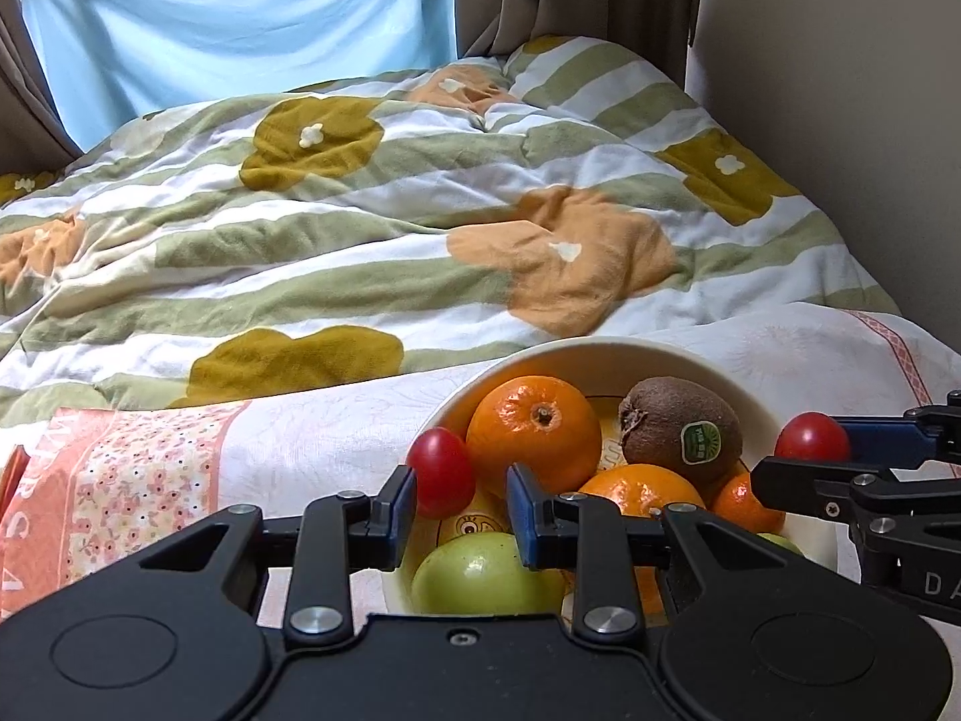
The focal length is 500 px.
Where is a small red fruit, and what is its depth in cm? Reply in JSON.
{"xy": [438, 470], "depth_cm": 19.7}
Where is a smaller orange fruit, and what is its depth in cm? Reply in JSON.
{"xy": [735, 501], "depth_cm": 18.4}
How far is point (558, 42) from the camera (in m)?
0.87
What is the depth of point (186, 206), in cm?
68.8
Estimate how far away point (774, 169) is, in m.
0.89
